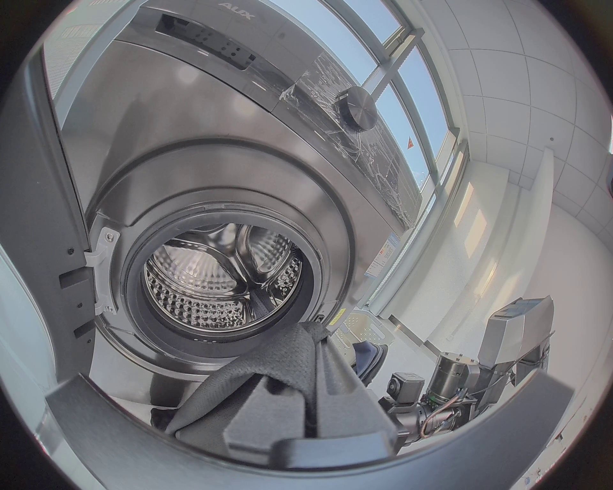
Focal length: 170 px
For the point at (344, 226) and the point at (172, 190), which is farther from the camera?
point at (344, 226)
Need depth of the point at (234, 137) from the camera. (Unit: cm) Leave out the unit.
13.8
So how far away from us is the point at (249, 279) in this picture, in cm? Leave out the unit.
57.0
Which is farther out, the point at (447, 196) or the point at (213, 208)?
point at (447, 196)
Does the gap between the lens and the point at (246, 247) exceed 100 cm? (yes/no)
No
